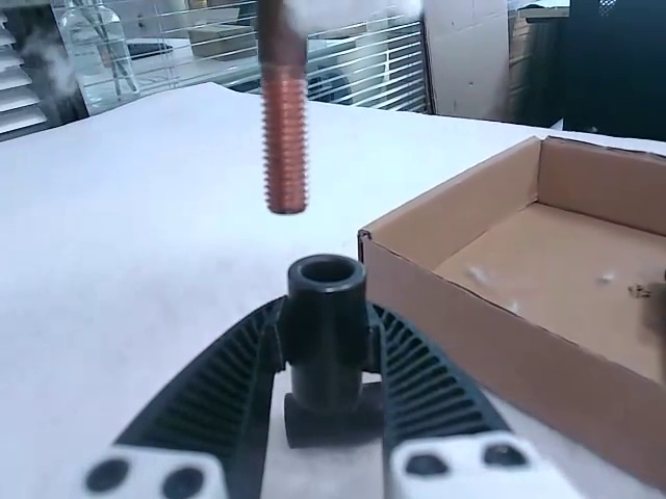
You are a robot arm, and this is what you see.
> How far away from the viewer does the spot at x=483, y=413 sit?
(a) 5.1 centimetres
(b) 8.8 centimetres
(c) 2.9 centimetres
(b)
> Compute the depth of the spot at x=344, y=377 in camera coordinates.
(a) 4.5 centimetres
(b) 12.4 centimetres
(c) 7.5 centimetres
(b)
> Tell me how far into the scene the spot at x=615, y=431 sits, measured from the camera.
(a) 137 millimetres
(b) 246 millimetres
(a)
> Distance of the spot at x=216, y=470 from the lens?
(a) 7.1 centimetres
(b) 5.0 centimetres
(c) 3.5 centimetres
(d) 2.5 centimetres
(a)
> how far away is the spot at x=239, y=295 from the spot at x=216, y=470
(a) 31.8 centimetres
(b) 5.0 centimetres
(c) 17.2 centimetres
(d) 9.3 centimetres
(c)
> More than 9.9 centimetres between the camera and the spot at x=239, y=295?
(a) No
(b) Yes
(b)
